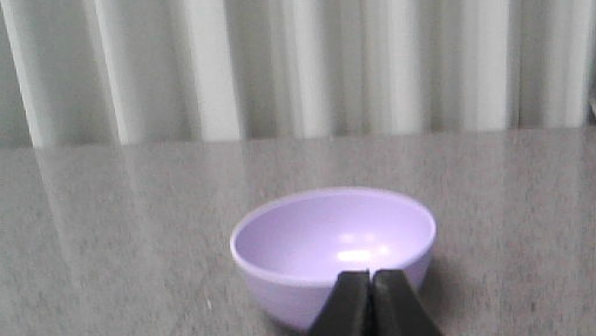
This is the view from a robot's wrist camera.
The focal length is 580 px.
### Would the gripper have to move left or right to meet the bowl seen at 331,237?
left

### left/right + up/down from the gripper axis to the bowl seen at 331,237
left 2.7 centimetres, down 13.3 centimetres

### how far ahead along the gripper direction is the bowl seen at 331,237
~28.2 centimetres

